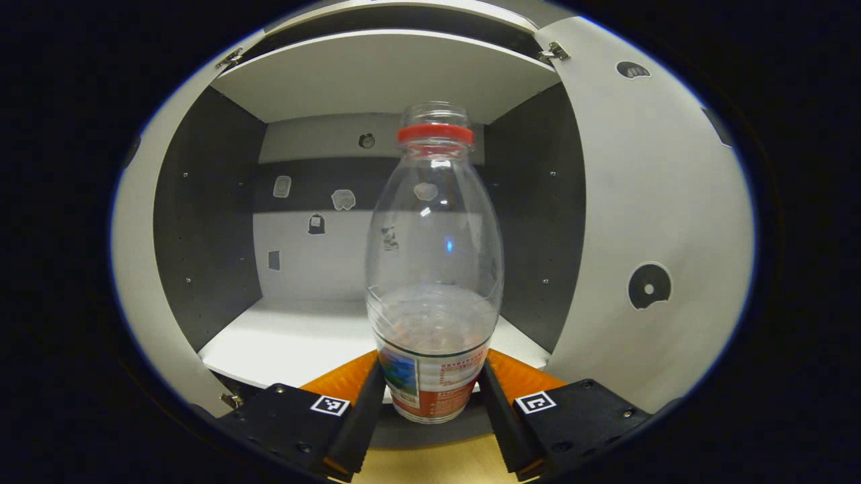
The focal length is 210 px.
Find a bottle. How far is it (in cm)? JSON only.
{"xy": [434, 269], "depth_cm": 7.4}
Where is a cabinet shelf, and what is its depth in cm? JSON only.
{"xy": [282, 336], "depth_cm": 24.2}
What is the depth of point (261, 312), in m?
0.298
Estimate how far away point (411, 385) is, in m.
0.086
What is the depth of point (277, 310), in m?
0.322
